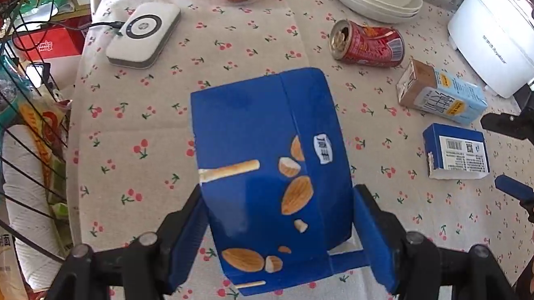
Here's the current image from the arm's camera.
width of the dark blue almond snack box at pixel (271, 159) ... 6.7cm
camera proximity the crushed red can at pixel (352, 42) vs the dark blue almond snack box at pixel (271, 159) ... the dark blue almond snack box
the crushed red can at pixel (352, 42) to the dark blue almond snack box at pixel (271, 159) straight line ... 19.7cm
